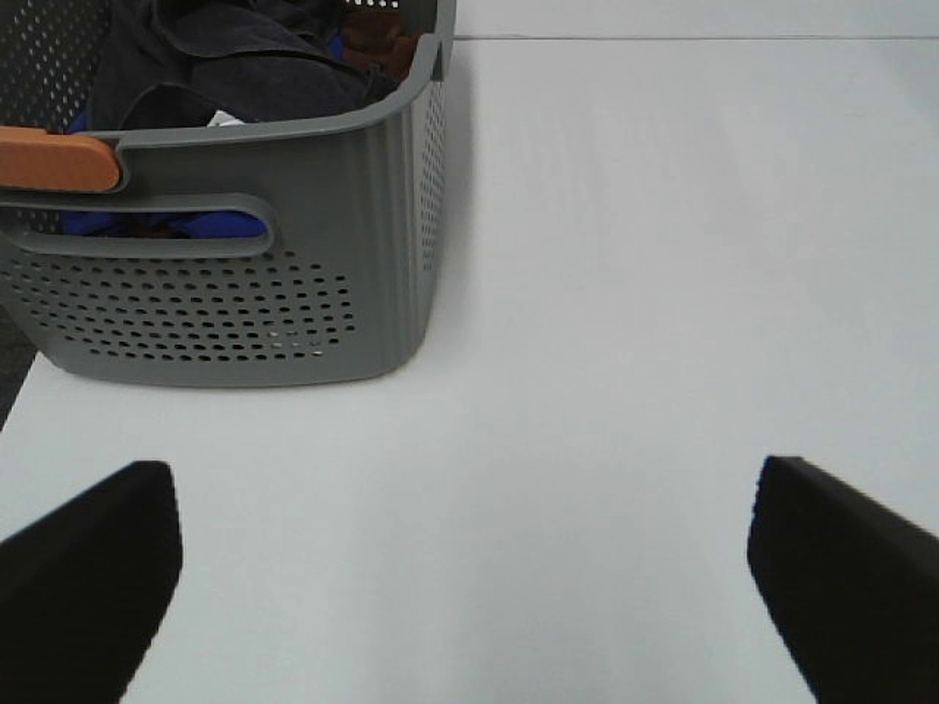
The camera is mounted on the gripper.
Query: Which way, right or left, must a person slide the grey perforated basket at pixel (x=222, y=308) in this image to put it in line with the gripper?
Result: right
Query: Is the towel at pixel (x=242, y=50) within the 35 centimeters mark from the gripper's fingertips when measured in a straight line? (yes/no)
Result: no
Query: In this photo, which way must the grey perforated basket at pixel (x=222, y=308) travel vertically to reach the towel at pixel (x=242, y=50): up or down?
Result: up
